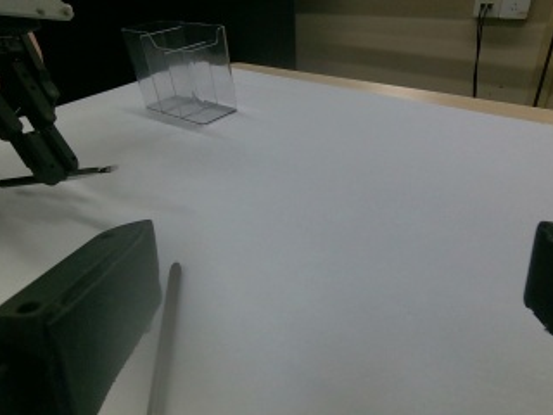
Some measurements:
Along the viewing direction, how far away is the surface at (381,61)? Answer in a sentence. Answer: It's about 1559 mm away.
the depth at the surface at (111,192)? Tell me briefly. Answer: Close to 346 mm.
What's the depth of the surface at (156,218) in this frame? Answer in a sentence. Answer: Its depth is about 304 mm.
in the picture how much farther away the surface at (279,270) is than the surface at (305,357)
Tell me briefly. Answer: Estimated 53 mm.
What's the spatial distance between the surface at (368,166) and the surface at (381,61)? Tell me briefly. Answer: Around 1405 mm.
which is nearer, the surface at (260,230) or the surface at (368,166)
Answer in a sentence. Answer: The surface at (260,230) is nearer.
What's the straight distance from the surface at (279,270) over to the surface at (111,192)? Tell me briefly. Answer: About 189 mm, straight-line.
